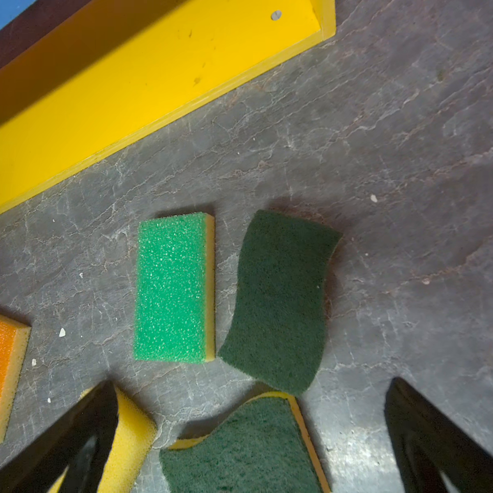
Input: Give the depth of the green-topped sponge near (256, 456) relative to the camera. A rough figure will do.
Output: Looks like 186mm.
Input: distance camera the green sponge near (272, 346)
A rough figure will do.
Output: Estimated at 191mm.
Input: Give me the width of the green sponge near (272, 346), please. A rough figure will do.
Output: I'd say 62mm.
